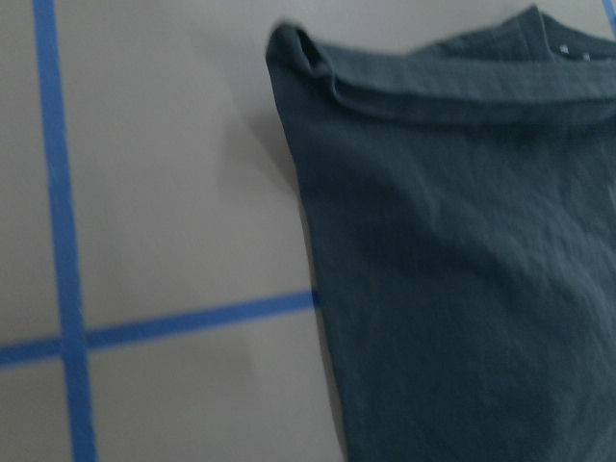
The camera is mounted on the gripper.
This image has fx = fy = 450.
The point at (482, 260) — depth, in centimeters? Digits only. 25
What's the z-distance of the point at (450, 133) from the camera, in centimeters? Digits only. 27
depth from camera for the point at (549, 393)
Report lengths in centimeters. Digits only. 24
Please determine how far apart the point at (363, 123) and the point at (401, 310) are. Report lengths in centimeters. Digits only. 10
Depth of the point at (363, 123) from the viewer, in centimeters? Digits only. 25
